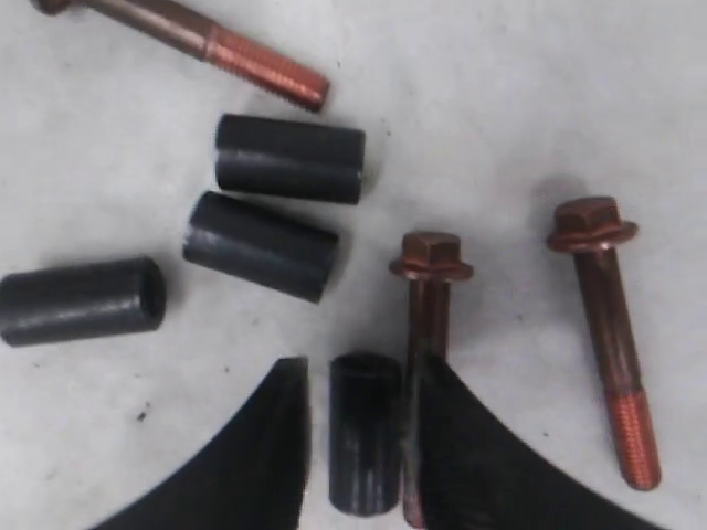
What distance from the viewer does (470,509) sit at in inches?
2.70

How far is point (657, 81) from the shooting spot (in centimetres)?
13.8

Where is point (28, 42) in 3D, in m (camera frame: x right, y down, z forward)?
(-0.077, -0.047, 0.130)

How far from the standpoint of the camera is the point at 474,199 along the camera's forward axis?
0.14 m

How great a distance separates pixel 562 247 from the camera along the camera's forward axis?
0.427ft

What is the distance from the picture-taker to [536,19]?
13.5cm

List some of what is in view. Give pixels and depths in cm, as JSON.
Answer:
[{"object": "stray bolt", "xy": [430, 299], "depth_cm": 13.0}]

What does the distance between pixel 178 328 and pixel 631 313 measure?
0.12m

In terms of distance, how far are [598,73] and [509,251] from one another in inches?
1.94

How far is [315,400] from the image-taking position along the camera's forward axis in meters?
0.14

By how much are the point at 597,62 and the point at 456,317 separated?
73mm

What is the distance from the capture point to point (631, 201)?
0.14m

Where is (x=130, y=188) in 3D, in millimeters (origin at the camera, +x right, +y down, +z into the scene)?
(-55, -13, 136)

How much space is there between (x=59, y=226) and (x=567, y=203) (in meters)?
0.13

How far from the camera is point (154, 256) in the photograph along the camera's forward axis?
0.14 m
